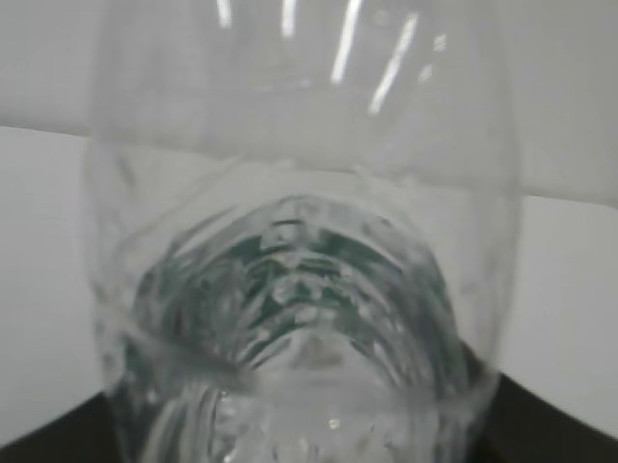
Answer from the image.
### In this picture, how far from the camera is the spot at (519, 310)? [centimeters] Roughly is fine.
34 centimeters

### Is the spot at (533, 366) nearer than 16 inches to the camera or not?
yes

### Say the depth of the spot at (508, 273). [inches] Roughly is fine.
15 inches

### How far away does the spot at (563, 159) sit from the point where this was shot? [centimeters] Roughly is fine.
46 centimeters

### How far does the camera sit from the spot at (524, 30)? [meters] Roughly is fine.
0.41 meters

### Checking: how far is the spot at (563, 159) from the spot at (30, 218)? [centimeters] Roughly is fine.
49 centimeters

